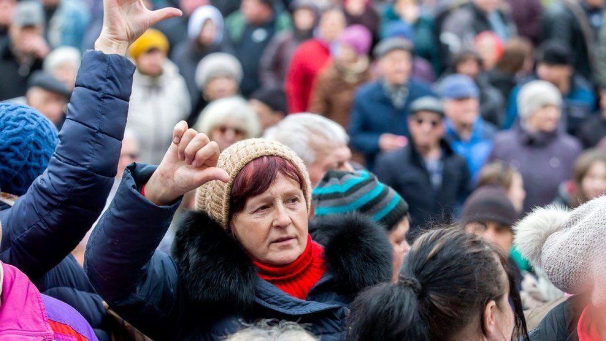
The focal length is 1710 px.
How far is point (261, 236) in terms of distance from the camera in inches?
227

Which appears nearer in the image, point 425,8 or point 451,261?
point 451,261

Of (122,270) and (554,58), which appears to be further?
(554,58)

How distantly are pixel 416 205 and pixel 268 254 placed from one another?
728 centimetres

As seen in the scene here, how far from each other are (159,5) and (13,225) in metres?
20.6

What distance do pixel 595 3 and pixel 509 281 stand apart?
18358 millimetres

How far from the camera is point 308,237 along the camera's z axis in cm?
602

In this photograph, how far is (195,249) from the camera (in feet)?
18.2

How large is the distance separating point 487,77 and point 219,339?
14.6m

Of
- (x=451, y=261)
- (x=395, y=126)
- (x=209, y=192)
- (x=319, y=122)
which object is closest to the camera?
(x=451, y=261)

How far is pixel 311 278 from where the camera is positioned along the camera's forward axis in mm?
5908

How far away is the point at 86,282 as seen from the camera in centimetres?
601

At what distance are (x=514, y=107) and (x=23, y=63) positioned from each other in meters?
5.30

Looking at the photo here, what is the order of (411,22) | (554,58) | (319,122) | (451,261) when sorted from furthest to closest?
(411,22) > (554,58) > (319,122) > (451,261)

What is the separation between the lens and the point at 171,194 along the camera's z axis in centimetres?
496

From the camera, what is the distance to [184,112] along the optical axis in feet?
57.4

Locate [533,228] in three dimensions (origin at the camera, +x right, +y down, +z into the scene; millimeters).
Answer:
(739, 185, 5482)

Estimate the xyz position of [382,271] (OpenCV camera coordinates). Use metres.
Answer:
(0.27, 0.35, 5.84)

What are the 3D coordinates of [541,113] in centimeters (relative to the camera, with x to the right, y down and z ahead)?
(217, -52, 1556)

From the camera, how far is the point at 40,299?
4564 millimetres

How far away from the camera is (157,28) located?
2236 cm

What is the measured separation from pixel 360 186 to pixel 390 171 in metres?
6.02

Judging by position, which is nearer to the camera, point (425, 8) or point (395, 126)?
point (395, 126)
